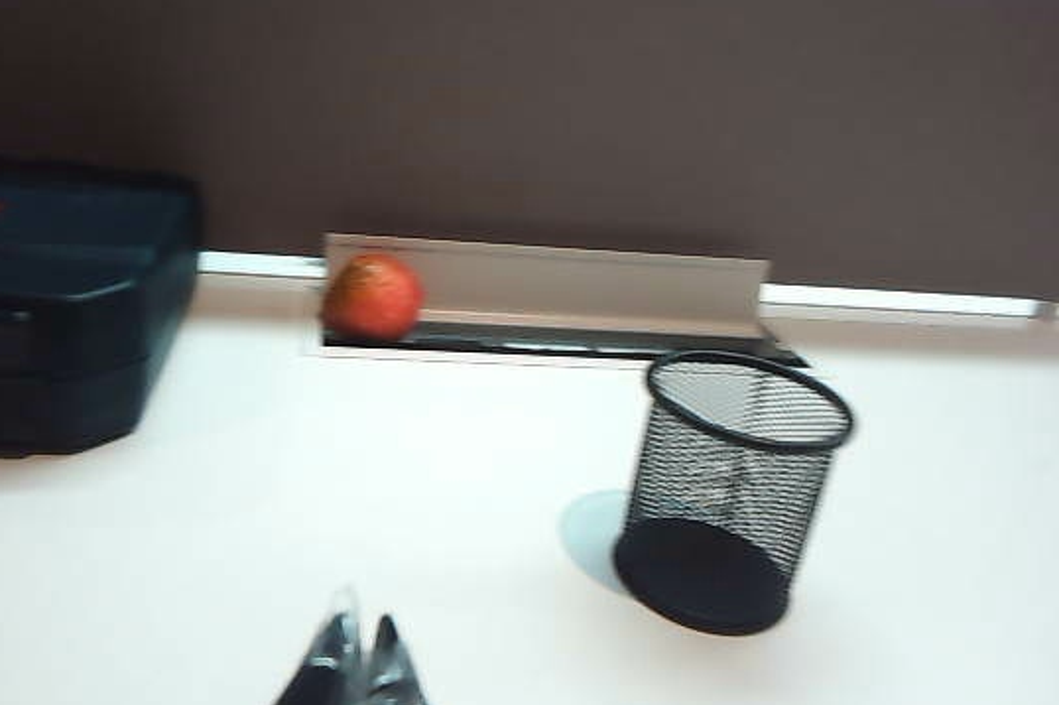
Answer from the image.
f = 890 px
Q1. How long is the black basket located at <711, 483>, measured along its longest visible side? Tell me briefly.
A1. 130 millimeters.

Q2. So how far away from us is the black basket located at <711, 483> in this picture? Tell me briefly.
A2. Around 377 millimeters.

